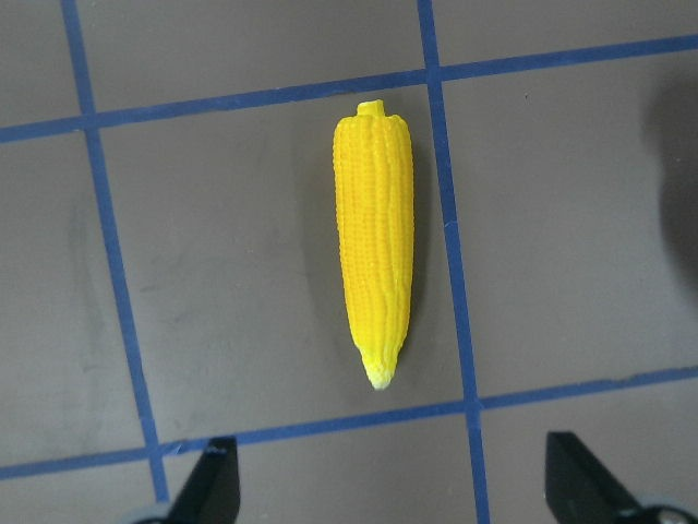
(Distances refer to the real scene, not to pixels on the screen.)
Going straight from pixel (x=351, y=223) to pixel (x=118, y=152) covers 16.9 cm.
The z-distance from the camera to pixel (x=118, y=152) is 34.4 cm.
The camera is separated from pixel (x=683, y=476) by 38.8 cm.
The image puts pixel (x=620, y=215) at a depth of 36.1 cm.
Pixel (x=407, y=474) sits 38.0 cm from the camera.
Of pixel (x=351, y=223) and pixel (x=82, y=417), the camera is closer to pixel (x=351, y=223).
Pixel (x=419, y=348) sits 36.8 cm from the camera.
